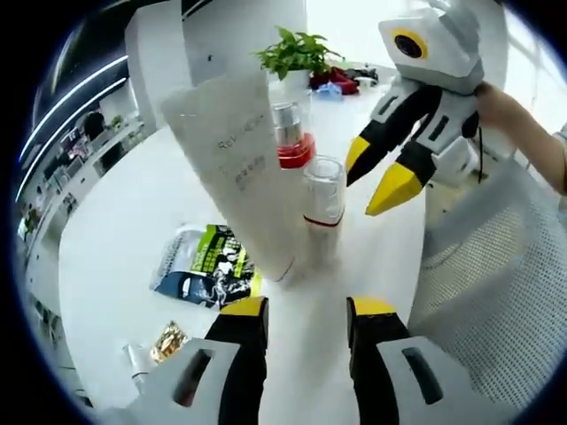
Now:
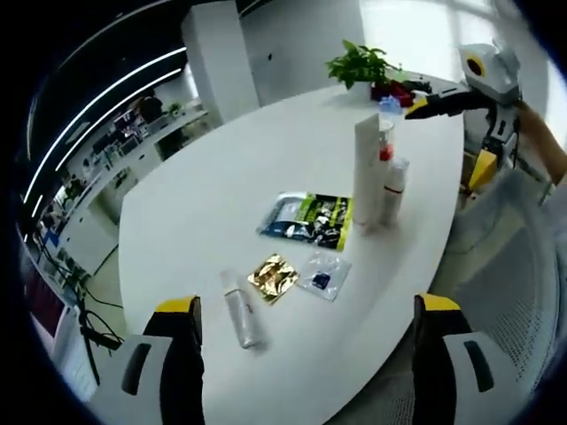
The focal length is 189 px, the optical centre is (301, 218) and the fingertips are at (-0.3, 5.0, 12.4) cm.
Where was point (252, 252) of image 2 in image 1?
[150, 318]
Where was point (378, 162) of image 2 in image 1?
[277, 171]
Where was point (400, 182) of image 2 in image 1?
[331, 206]
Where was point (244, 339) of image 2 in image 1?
out of view
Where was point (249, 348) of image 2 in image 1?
out of view
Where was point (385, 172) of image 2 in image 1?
[298, 189]
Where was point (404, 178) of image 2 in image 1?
[341, 198]
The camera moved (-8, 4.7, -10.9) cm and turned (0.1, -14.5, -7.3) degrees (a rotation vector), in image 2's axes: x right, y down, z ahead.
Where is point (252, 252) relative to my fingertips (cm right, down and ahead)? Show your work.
Same point in image 1: (150, 318)
Lens distortion: too large to triangulate
Depth by eye: about 31.1 cm
Right of the camera: about -8.3 cm
Down from the camera: about 5.9 cm
Offset = (right, down, depth) - fingertips = (-8.3, 5.9, 31.1) - (-0.3, 5.0, 12.4) = (-8.0, 0.9, 18.7) cm
If I closed now, would that point be between the fingertips? no
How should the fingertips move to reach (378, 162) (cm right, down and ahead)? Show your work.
Same point in image 1: (277, 171)
Lens distortion: too large to triangulate
Depth by eye: about 21.6 cm
Right of the camera: about 9.7 cm
Down from the camera: about -7.1 cm
Offset = (right, down, depth) - fingertips = (9.7, -7.1, 21.6) - (-0.3, 5.0, 12.4) = (10.0, -12.1, 9.2) cm
If I closed now, would that point be between the fingertips? no
